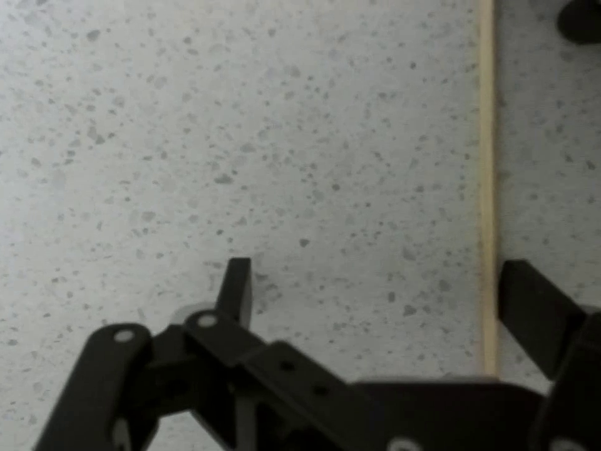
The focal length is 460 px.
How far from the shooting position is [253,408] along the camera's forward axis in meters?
0.095

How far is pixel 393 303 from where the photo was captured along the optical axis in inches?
6.43

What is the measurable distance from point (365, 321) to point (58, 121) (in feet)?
0.419

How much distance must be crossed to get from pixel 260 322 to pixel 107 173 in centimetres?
7.5

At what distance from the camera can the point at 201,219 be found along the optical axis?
0.160 m

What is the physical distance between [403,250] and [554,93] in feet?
0.237

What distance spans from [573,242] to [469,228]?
1.42 inches

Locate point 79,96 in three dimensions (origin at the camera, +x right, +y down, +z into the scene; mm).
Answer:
(-76, -44, 155)

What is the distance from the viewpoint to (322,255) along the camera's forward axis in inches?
6.36

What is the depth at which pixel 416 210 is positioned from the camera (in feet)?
0.524

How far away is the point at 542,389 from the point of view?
0.547 ft

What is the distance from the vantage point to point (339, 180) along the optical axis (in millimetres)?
159

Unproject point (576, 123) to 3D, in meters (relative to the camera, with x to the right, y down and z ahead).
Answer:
(0.092, -0.034, 0.157)

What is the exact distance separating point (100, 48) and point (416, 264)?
0.131 meters

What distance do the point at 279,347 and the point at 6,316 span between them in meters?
0.123

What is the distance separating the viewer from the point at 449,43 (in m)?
0.154

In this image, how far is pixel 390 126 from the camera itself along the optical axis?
15.7 centimetres

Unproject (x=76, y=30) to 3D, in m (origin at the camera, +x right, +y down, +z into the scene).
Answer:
(-0.076, -0.066, 0.153)
